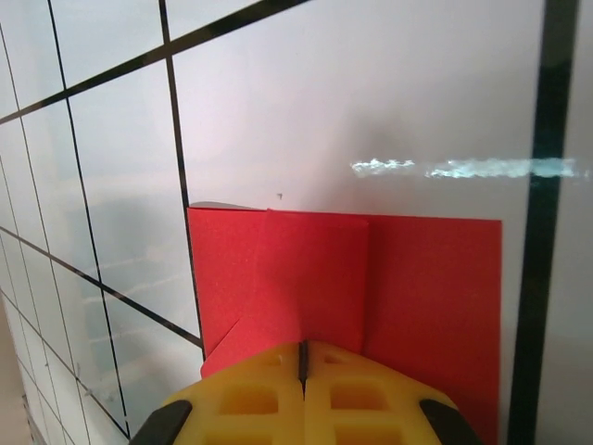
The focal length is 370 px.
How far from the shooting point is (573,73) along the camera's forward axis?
4.8cm

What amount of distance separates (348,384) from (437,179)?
0.041 m

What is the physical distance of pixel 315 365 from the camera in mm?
75

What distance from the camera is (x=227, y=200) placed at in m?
0.106

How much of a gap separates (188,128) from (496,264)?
91mm

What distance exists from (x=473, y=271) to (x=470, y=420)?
3.0cm

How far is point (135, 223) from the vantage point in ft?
0.499

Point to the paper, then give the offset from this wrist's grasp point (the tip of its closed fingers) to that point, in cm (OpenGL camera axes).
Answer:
(408,279), offset (2.0, 2.4, 2.2)

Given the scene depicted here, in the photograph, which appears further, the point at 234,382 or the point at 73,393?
the point at 73,393

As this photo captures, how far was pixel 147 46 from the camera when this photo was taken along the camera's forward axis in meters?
0.118

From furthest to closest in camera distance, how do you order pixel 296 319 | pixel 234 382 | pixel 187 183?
pixel 187 183 → pixel 296 319 → pixel 234 382

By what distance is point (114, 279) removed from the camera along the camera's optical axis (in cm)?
18.3

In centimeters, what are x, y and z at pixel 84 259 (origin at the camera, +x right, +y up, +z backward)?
(-12.2, -1.9, -21.0)

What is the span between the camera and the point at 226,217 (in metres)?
0.106

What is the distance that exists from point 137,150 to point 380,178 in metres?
0.103

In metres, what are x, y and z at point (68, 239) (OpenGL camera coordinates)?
(-0.142, -0.008, -0.226)

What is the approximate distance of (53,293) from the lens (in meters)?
0.284

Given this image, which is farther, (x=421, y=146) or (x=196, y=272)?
(x=196, y=272)
